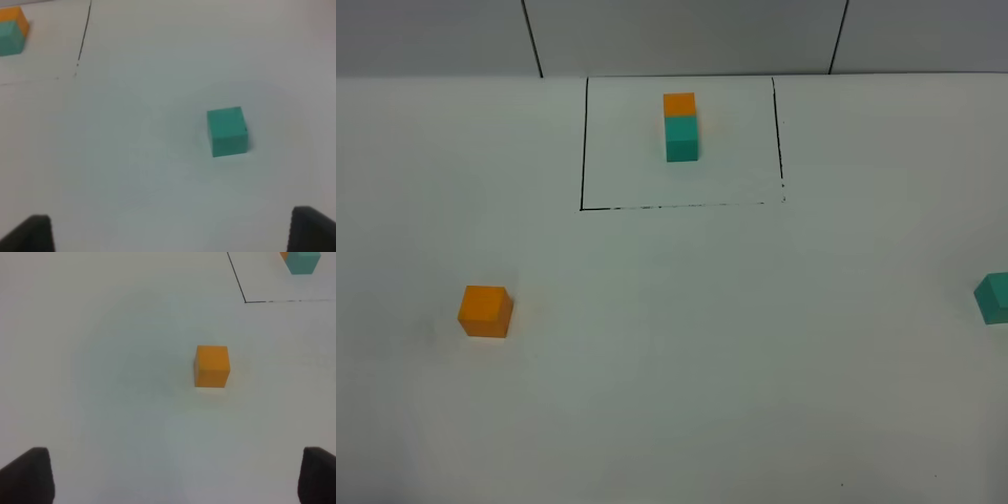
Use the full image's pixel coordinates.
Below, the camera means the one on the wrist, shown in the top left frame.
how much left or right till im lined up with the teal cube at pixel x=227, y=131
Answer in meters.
right 0.085 meters
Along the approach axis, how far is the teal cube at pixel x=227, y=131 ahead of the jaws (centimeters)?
26.7 centimeters
